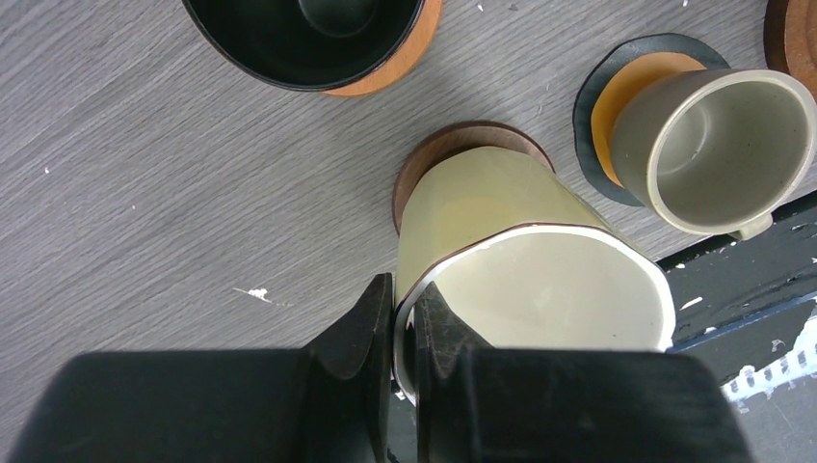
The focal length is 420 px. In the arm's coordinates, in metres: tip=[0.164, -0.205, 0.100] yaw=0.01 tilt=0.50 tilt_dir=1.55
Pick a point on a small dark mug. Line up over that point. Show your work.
Small dark mug: pixel (293, 28)
Spot straight below the gripper: (398, 211)
Gap right in the image ≈ -0.042 m
Gap up in the image ≈ 0.087 m
Image right, in the arm's axes = (cos(yaw), sin(yaw)) = (cos(0.01), sin(0.01)) = (1.000, 0.010)
Image up, in the arm's axes = (-sin(yaw), cos(yaw)) = (-0.010, 1.000)
Move = gap right · image right + gap up · image up = -0.042 · (1.000, 0.010) + 0.087 · (-0.010, 1.000) = (-0.043, 0.087) m
Target = tip + move = (0.164, -0.205) + (-0.043, 0.087) = (0.121, -0.118) m
Distance to move = √((-0.043)² + 0.087²) = 0.097 m
Lined up already (within 0.02 m)? 0.097 ≥ 0.02, so no
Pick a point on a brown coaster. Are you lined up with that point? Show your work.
Brown coaster: pixel (466, 135)
Spot straight below the gripper: (398, 211)
Gap right in the image ≈ 0.034 m
Gap up in the image ≈ 0.042 m
Image right, in the arm's axes = (cos(yaw), sin(yaw)) = (cos(0.01), sin(0.01)) = (1.000, 0.010)
Image up, in the arm's axes = (-sin(yaw), cos(yaw)) = (-0.010, 1.000)
Move = gap right · image right + gap up · image up = 0.034 · (1.000, 0.010) + 0.042 · (-0.010, 1.000) = (0.034, 0.042) m
Target = tip + move = (0.164, -0.205) + (0.034, 0.042) = (0.198, -0.163) m
Distance to move = √(0.034² + 0.042²) = 0.054 m
Lined up (within 0.02 m)? 0.054 ≥ 0.02, so no
